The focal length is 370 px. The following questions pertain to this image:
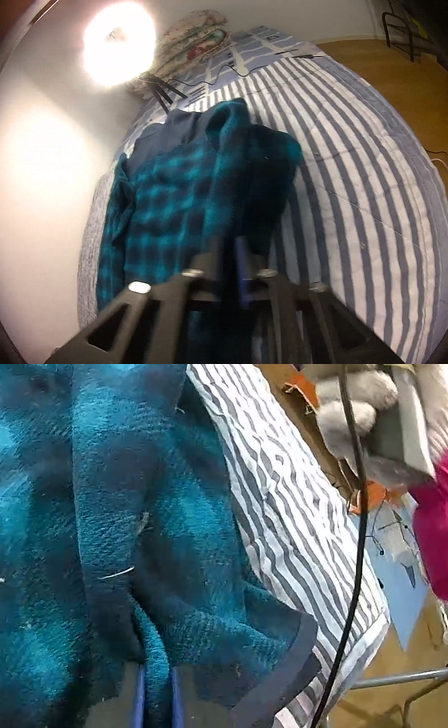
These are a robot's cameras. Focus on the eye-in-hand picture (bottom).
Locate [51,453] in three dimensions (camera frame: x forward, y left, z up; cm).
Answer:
(13.8, 7.0, 4.1)

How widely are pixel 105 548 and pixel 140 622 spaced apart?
29 mm

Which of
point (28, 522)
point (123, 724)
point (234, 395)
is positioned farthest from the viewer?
point (234, 395)

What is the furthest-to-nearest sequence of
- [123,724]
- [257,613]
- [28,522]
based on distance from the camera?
[257,613], [28,522], [123,724]

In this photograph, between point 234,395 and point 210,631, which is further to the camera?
point 234,395

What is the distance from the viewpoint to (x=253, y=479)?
10.64 inches

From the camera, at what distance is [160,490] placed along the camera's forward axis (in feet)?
0.53

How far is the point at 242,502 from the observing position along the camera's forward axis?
0.806 feet

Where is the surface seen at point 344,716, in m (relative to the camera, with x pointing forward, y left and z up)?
(0.886, -0.347, -0.446)

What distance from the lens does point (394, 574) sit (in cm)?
181.7

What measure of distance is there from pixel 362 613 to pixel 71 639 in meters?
0.28

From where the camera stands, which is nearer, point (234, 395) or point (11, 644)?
point (11, 644)

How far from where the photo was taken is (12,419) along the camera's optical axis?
0.13m

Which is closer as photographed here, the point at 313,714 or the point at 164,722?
the point at 164,722

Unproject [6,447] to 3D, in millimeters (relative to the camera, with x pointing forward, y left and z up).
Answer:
(124, 85, 42)

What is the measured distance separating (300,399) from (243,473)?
168.9cm

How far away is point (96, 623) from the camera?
0.385 feet

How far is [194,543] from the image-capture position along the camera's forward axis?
0.16 meters

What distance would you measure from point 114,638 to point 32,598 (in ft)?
0.10

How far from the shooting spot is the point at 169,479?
0.17 metres

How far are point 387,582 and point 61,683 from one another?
1.81 meters

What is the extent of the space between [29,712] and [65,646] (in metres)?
0.03

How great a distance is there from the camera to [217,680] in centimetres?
13.9
